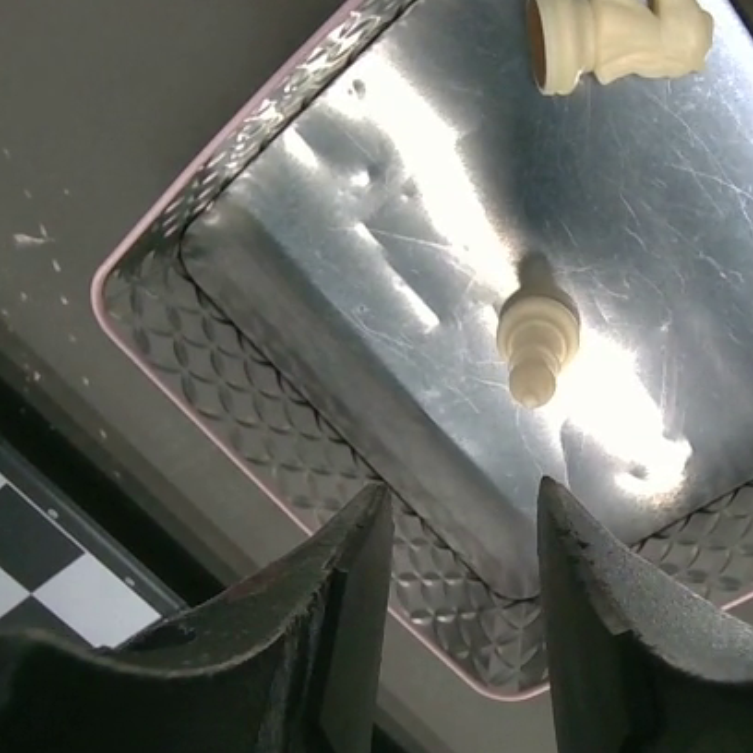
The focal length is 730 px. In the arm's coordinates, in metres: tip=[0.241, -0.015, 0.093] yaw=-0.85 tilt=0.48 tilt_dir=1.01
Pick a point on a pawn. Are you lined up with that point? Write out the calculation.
Pawn: at (539, 338)
Spot straight below the gripper: (505, 359)
Error right in the image ~ 0.010 m
Error up in the image ~ 0.013 m
Image right, in the arm's axes = (cos(yaw), sin(yaw)) = (cos(-0.85), sin(-0.85)) = (0.660, -0.751)
Image up, in the arm's axes = (-sin(yaw), cos(yaw)) = (0.751, 0.660)
Move = error right * image right + error up * image up = 0.010 * (0.660, -0.751) + 0.013 * (0.751, 0.660) = (0.016, 0.001) m
Target = tip + move = (0.241, -0.015) + (0.016, 0.001) = (0.257, -0.014) m
Length of the move = sqrt(0.016**2 + 0.001**2) = 0.016 m
Lined up (within 0.02 m)? 0.016 < 0.02, so yes
